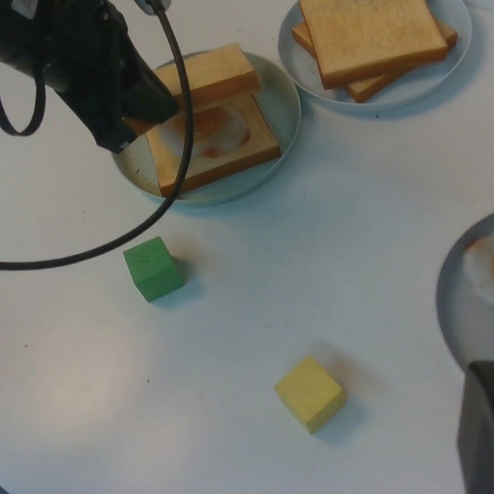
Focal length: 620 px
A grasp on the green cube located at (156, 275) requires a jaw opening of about 4 cm.
